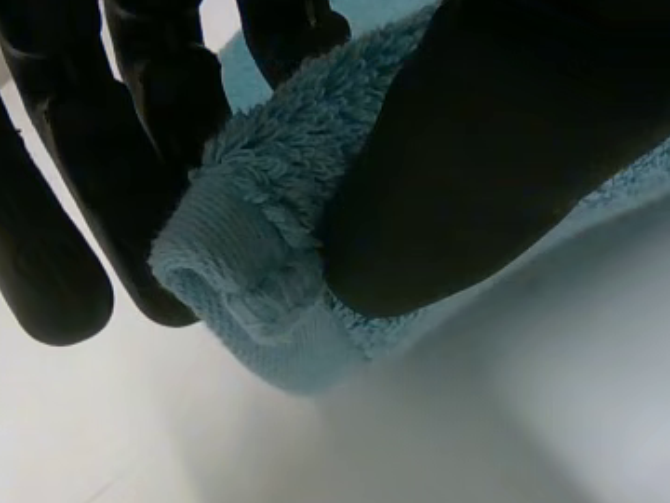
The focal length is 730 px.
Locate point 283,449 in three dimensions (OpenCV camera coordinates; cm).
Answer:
(-1.8, 7.0, 25.3)

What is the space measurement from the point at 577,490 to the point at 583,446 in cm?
1.3

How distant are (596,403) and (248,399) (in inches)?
4.94

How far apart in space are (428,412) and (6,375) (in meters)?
0.26

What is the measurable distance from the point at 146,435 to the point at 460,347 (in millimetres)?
139

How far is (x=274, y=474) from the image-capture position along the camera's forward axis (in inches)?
9.78

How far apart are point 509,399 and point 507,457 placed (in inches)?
0.71

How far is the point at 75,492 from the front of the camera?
298mm

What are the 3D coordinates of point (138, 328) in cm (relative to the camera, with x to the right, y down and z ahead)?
(-9.3, 3.7, 33.9)

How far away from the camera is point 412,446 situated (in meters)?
0.23

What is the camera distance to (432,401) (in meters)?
0.23

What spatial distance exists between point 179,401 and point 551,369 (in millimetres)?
151

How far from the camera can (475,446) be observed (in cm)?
21.8

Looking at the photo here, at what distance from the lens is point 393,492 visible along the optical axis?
0.22 meters

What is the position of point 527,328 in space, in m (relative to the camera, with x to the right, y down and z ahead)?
(0.059, 0.024, 0.232)

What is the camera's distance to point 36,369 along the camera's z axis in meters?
0.37

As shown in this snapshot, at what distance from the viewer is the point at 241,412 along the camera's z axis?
274 mm

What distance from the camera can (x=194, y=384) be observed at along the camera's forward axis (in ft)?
0.97
